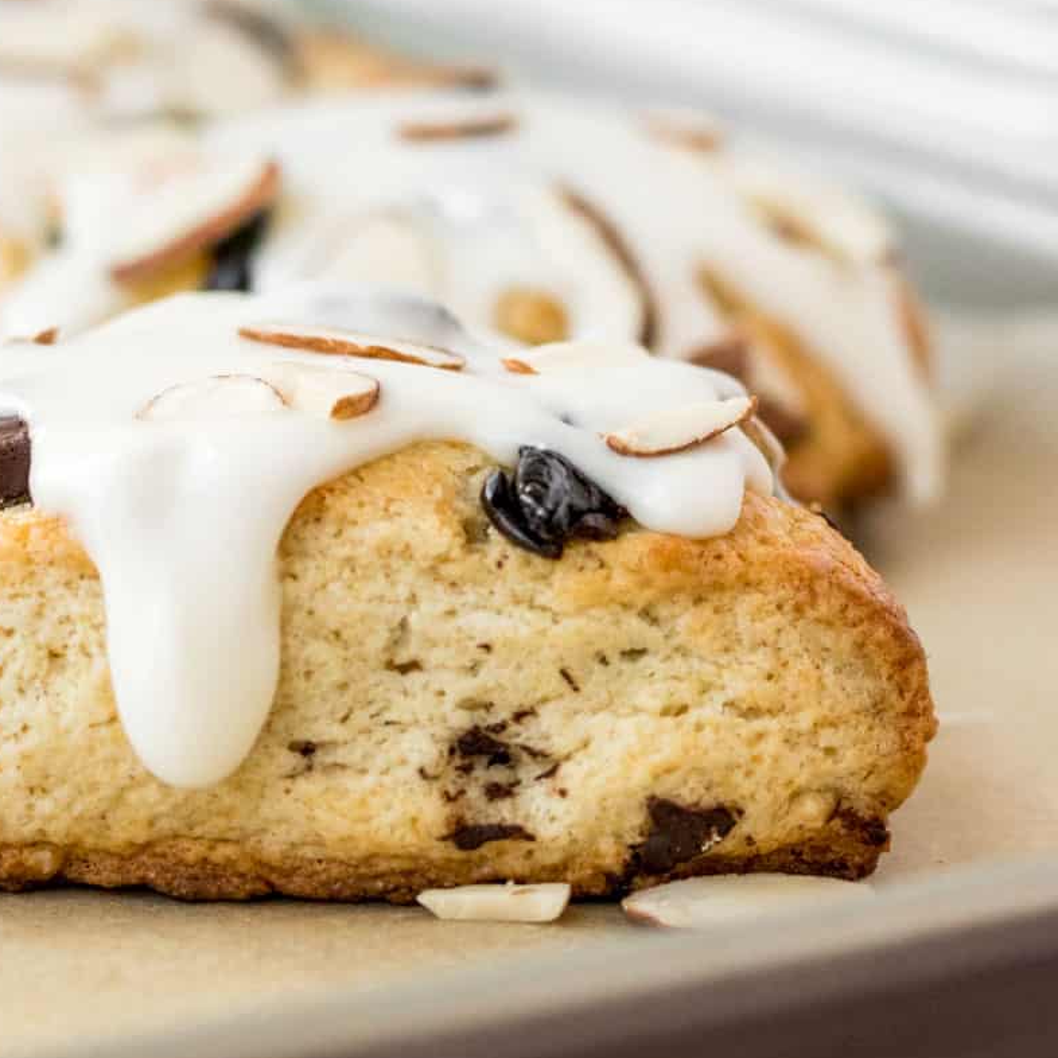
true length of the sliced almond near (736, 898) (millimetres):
17
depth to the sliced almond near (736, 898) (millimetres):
316
